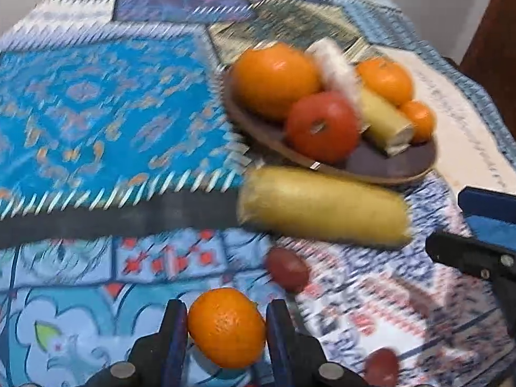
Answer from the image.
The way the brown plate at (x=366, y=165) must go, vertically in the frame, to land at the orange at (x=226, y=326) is down.
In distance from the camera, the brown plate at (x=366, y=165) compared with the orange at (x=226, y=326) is farther.
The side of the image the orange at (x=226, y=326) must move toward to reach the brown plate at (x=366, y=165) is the right.
